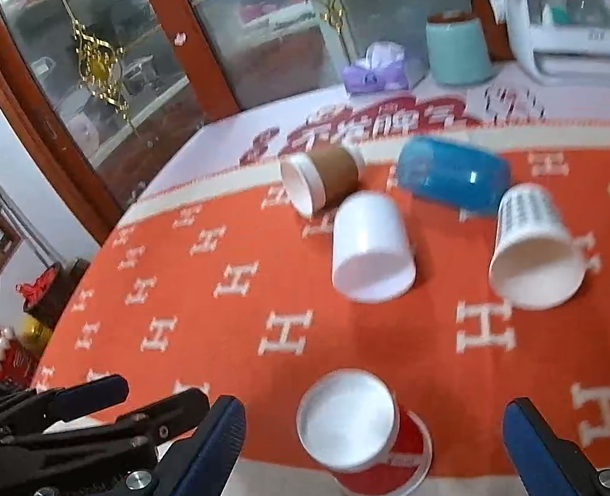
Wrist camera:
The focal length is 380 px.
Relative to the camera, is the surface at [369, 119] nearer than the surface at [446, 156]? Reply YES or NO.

NO

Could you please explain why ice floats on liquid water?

Ice floats because it is less dense than liquid water.

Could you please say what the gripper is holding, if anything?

Nothing

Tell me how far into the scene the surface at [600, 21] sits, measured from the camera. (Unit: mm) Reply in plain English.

412 mm, roughly.

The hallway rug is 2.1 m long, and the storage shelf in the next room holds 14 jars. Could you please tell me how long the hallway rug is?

2.1 m

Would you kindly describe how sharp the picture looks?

The picture is somewhat soft and blurry.

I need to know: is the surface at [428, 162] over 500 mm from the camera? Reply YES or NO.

NO

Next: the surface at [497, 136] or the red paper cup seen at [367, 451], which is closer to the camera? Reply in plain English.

The red paper cup seen at [367, 451] is nearer.

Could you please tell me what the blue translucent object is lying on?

The orange patterned cloth

